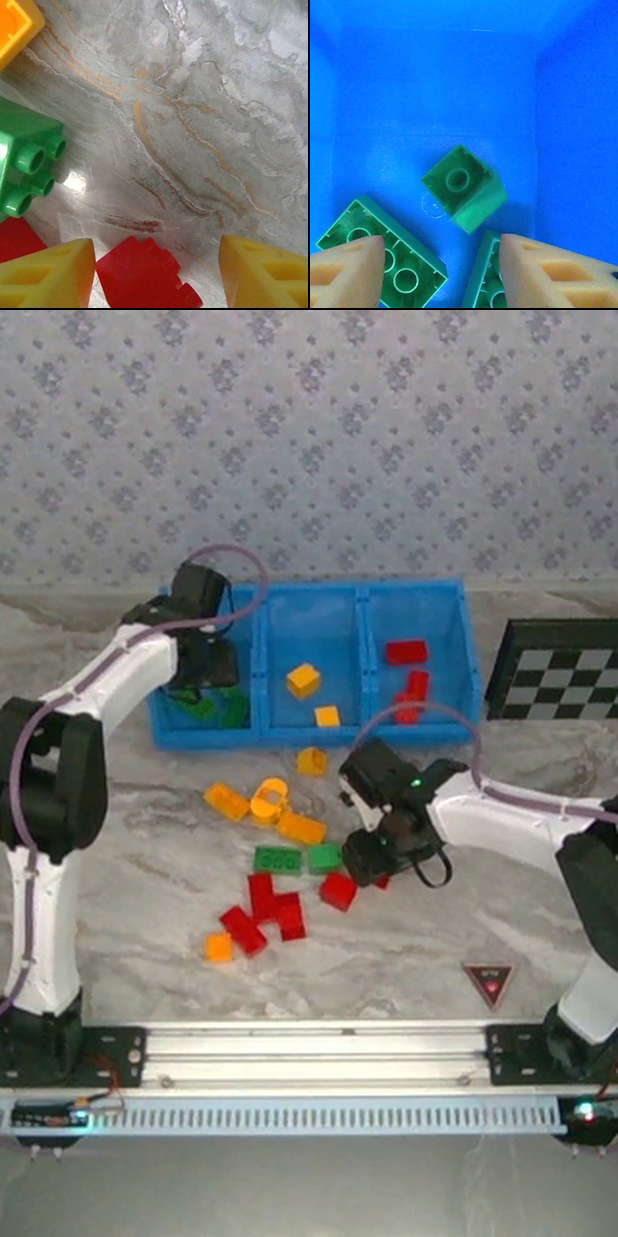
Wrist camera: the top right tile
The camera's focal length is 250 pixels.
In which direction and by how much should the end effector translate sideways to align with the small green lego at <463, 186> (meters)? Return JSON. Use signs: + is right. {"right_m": 0.012}
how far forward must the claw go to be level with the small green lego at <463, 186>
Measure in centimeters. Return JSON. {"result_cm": 4.8}
